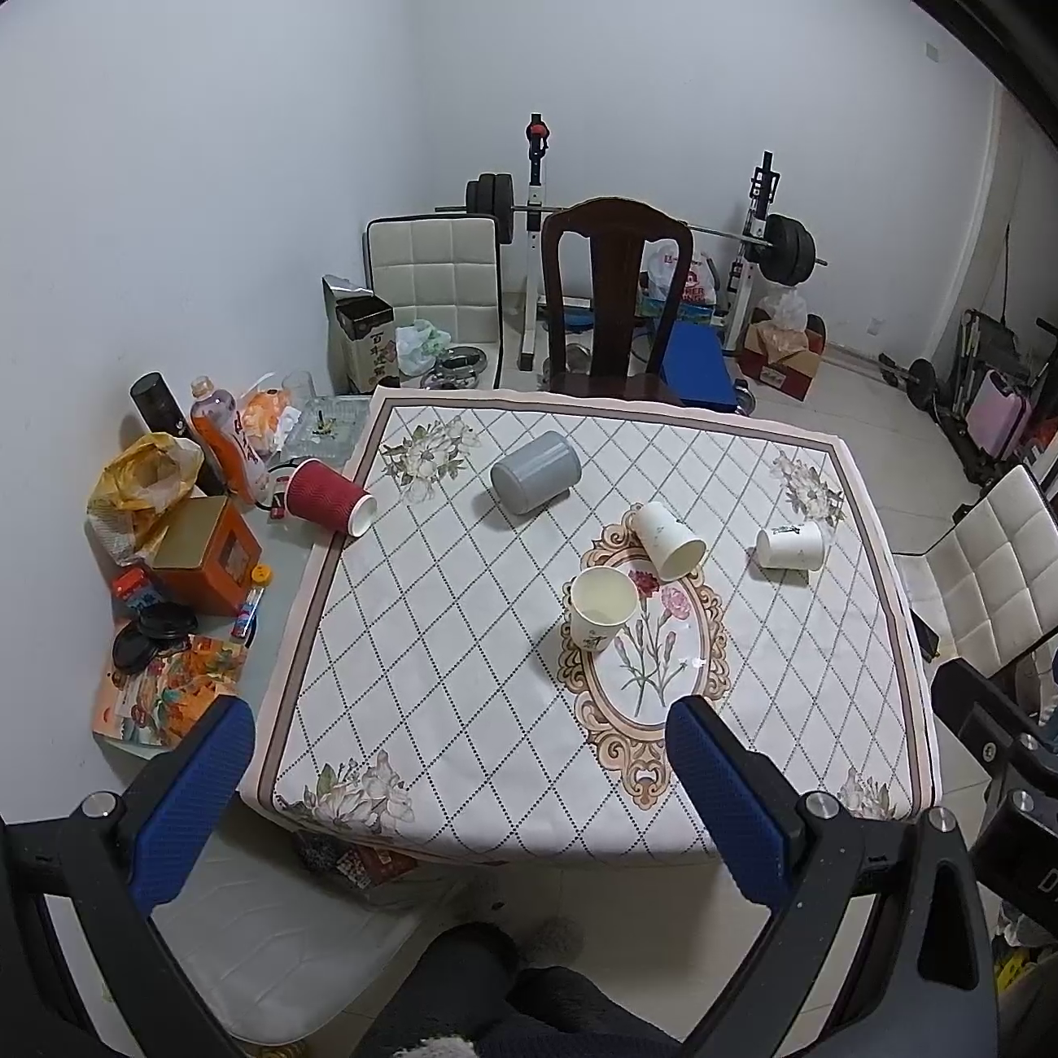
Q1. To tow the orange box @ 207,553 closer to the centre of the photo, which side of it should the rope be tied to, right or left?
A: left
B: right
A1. B

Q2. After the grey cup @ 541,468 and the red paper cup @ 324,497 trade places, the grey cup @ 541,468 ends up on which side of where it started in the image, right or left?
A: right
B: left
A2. B

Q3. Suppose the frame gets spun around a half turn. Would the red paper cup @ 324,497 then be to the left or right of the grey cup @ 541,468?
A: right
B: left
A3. A

